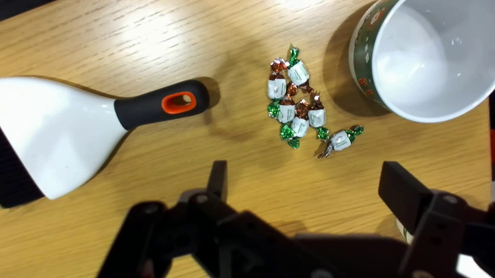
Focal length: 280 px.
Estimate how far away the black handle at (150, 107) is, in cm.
30.4
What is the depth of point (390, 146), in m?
0.351
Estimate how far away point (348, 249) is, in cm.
9.0
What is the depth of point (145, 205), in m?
0.106
